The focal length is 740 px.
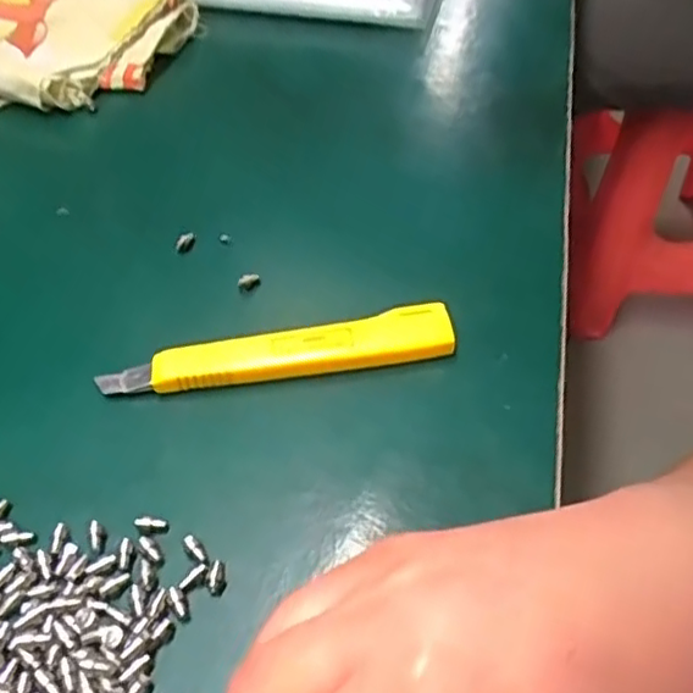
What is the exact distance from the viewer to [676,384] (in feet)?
4.324

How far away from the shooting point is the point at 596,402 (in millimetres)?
1382

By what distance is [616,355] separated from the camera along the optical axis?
1.290 metres

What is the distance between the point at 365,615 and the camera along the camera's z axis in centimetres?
16.5

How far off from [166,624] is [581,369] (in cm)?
121.0

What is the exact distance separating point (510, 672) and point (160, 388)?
0.554 feet

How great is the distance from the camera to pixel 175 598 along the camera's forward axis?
22.6 cm

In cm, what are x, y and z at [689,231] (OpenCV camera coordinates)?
(73.9, -24.8, 158.7)

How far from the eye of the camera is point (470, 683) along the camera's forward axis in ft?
0.487

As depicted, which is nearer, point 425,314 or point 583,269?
point 425,314

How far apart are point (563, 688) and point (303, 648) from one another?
0.057m

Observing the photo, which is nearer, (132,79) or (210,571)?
(210,571)

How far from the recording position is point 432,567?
0.169 m

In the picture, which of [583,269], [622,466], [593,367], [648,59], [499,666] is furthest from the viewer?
[622,466]

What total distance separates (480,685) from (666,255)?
1.092 metres

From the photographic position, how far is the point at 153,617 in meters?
0.222

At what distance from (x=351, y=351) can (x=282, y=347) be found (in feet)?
0.090

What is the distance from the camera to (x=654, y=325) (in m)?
1.220

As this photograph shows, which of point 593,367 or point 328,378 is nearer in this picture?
point 328,378

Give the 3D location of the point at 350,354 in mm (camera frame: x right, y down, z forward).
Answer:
(2, 3, 276)

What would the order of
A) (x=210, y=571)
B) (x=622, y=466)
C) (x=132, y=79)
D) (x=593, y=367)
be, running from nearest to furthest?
(x=210, y=571), (x=132, y=79), (x=593, y=367), (x=622, y=466)

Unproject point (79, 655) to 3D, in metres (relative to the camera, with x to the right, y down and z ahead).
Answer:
(-0.078, 0.091, 0.216)
